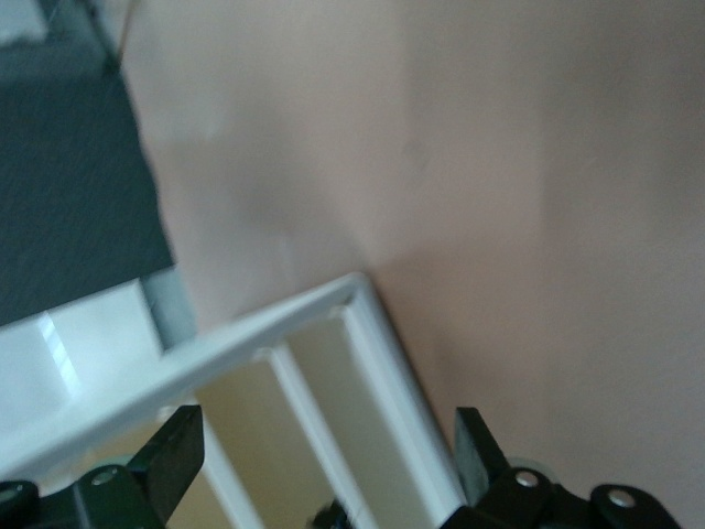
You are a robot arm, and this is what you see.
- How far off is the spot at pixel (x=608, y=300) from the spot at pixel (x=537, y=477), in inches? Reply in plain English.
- The actual distance between the spot at pixel (x=537, y=477) and the spot at pixel (x=608, y=300) is close to 5.4in.
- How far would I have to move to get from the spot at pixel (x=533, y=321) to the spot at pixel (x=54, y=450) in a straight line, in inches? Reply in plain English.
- A string stretched from the spot at pixel (x=533, y=321) to the spot at pixel (x=54, y=450) would measure 10.2in.
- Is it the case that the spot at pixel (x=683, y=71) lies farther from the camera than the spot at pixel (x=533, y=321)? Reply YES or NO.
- NO
